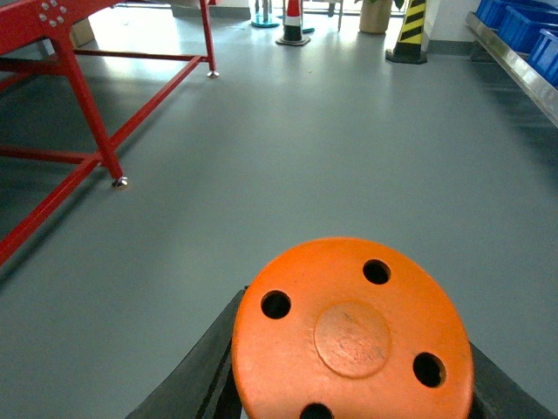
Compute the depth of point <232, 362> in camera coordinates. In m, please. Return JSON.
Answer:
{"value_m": 0.07}
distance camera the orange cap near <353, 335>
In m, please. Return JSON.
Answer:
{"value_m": 0.06}
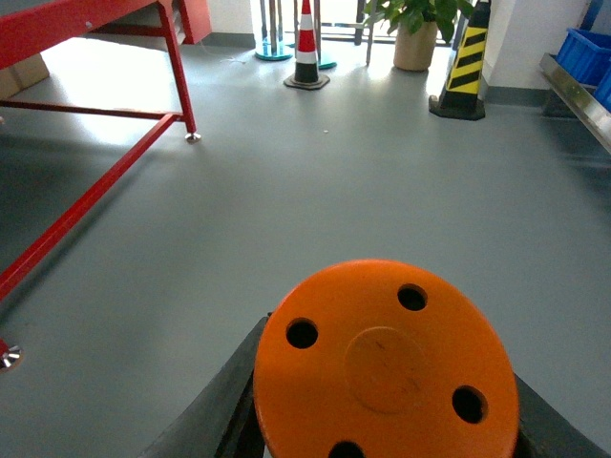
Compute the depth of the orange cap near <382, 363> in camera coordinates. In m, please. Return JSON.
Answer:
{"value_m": 0.07}
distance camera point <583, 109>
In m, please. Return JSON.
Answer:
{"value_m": 1.76}
